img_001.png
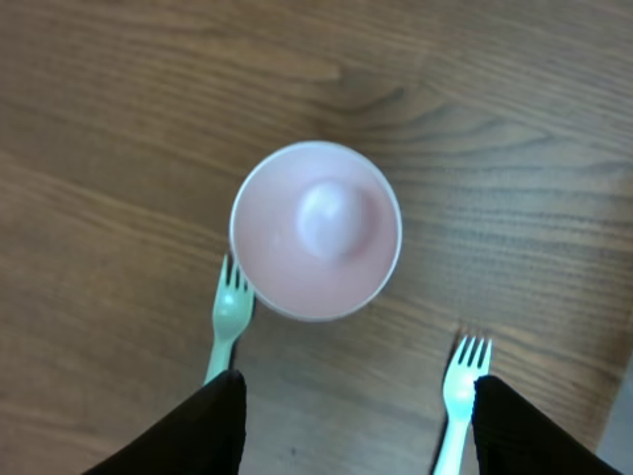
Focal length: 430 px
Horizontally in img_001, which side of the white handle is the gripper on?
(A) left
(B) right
A

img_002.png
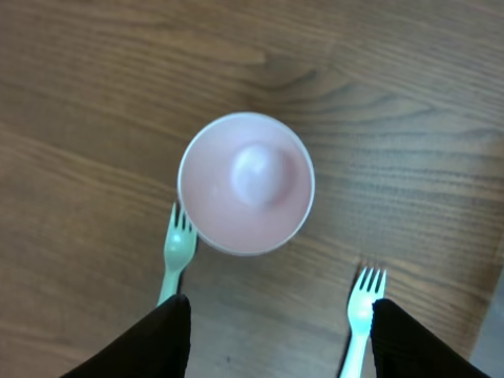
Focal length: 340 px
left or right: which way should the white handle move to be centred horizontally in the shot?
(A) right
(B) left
B

